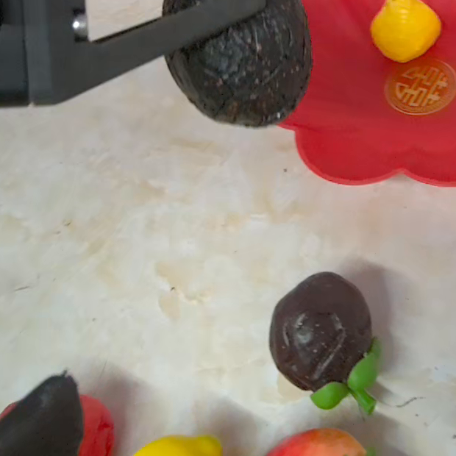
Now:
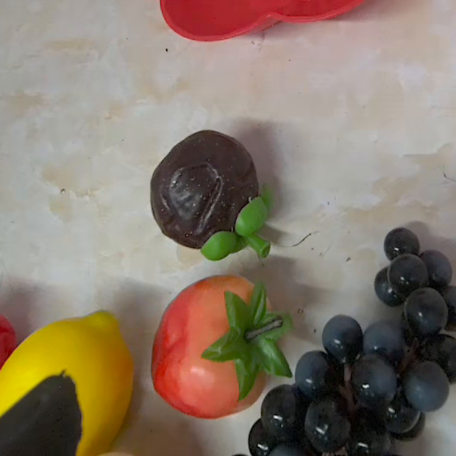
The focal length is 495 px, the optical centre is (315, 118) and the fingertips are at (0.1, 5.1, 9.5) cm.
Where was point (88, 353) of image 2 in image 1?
out of view
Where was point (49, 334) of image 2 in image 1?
[159, 451]
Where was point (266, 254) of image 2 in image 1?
[371, 410]
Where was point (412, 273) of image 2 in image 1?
out of view
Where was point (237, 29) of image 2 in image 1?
[367, 178]
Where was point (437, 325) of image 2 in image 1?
out of view
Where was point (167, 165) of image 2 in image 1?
[292, 302]
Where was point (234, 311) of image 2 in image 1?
out of view
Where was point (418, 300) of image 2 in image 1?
out of view
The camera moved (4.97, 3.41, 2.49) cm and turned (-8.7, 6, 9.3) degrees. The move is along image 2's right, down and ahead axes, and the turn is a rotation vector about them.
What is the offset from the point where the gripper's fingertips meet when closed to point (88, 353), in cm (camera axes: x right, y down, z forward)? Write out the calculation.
Match in image 1: out of view, so can't triangulate
Estimated depth ≈ 24.2 cm
Right of the camera ≈ -11.1 cm
Down from the camera ≈ 10.7 cm
From the fingertips = (right, down, depth) − fingertips = (-11.1, 10.7, 24.2) − (0.1, 5.1, 9.5) = (-11.2, 5.6, 14.7) cm
Between the fingers? no
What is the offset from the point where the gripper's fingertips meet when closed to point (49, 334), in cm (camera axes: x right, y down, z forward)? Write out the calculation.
Match in image 1: (159, 451)
Lens distortion: small
Corrected for the turn = (159, 451) rotated by (8.7, -6, -9.3) degrees = (165, 383)
Parallax in x = 165 − 49 = 116 px
Pixels from centre = 165 − 315 = -150 px
Depth = (focal length × move right − pixels from centre × move ahead) ÷ parallax = (495 × 4.97 − (-150) × 2.49) ÷ 116 = (2460.15 − (-373.5)) ÷ 116 = 2833.65 ÷ 116 = 24.4 cm
Right of the camera ≈ -13.1 cm
Down from the camera ≈ 9.9 cm
From the fingertips = (right, down, depth) − fingertips = (-13.1, 9.9, 24.4) − (0.1, 5.1, 9.5) = (-13.2, 4.8, 14.9) cm
Between the fingers? no
